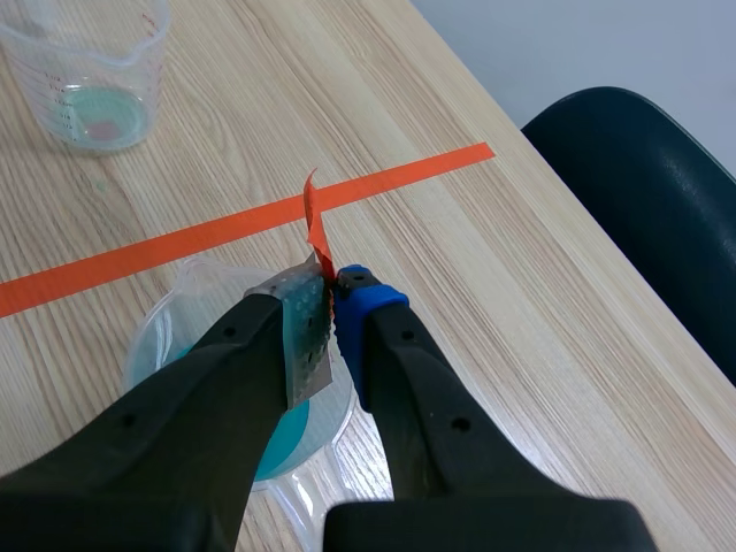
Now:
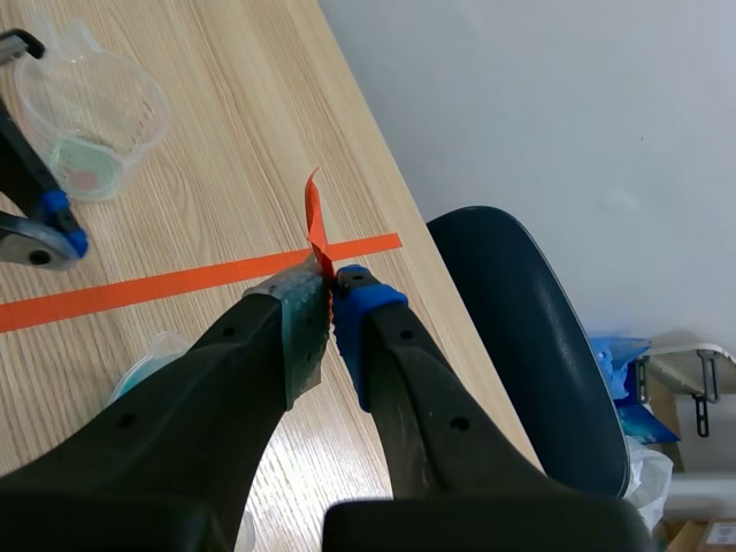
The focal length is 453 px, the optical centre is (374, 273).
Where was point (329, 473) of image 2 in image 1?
hidden
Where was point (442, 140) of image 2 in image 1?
[513, 61]
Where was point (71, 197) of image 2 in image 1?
[92, 149]
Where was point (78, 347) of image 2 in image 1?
[121, 314]
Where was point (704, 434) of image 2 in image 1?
out of view
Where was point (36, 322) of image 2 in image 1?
[68, 291]
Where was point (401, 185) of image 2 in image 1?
[479, 90]
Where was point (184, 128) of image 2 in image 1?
[210, 63]
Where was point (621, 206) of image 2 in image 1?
out of view
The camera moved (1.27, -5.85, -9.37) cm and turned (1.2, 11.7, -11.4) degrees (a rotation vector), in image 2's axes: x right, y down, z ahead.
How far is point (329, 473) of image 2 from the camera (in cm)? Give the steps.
In image 1: hidden, so can't triangulate
Depth: about 39.1 cm
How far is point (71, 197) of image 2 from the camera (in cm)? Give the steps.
In image 1: (92, 149)
Lens distortion: small
Without the rotation = (92, 149) rotated by (-1.2, -11.7, 11.4) degrees = (-17, 68)
Disparity in y = 68 - 197 = -129 px
Pixels from centre = 68 - 273 = -205 px
Depth = (focal length * move down - pixels from centre * move ahead) / disparity = (453 * (-5.85) - (-205) * (-9.37)) / (-129) = (-2650.05 - 1920.85) / (-129) = -4570.9 / (-129) = 35.4 cm
